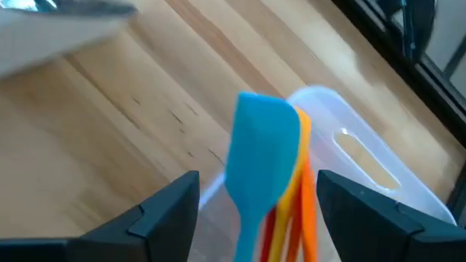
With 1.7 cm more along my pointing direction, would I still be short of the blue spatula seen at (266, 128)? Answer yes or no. Yes
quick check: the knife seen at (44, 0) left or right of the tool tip Relative to the end effector, the knife seen at (44, 0) falls on the left.
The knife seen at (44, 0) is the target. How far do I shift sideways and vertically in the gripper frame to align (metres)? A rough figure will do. The in-plane displacement from the gripper axis to the knife seen at (44, 0) amounts to 0.12 m left and 0.07 m up.
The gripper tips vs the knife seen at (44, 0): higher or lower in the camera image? In the camera image, the gripper tips appear lower than the knife seen at (44, 0).
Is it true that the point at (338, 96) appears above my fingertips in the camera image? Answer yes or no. Yes.
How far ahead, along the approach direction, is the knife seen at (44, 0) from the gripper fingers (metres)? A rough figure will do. Measured along the approach axis, the fingertips are short of the knife seen at (44, 0) by 0.07 m.
